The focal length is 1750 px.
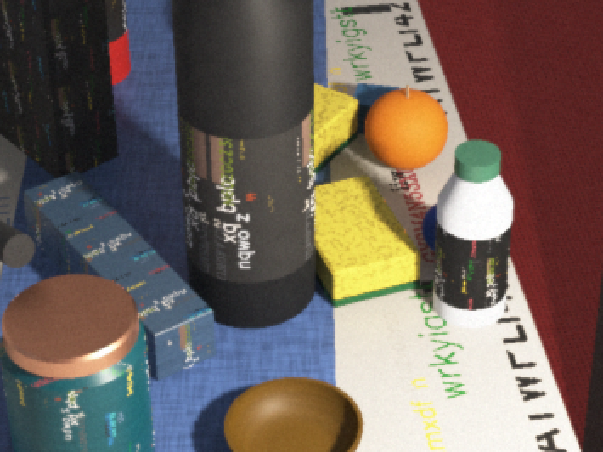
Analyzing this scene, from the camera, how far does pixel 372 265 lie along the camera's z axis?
3.890 ft

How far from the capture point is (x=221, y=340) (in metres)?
1.171

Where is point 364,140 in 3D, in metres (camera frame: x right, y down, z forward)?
(0.049, -0.067, 1.359)

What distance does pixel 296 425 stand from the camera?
1.101m

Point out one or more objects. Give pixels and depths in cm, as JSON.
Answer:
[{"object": "bottle", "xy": [473, 238], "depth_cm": 113.6}, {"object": "jar", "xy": [77, 386], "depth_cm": 99.7}, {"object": "sponge", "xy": [360, 243], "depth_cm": 120.3}]

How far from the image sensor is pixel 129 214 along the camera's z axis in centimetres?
128.2

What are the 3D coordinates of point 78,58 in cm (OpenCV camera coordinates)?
(-16.2, -12.2, 126.6)

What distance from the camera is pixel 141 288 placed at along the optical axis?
1154 mm

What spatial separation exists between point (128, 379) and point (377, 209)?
0.937 ft

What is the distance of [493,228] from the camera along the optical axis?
1134mm

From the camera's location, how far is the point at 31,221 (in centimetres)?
124.8

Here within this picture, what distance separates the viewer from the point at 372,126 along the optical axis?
1.302 metres
